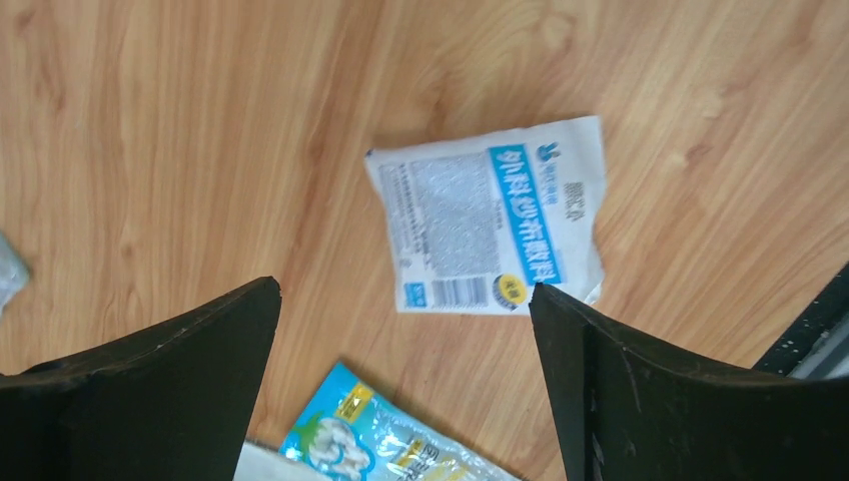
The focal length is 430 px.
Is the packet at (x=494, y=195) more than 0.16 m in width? no
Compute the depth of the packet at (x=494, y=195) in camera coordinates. 0.201 m
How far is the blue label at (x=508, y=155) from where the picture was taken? 0.192 m
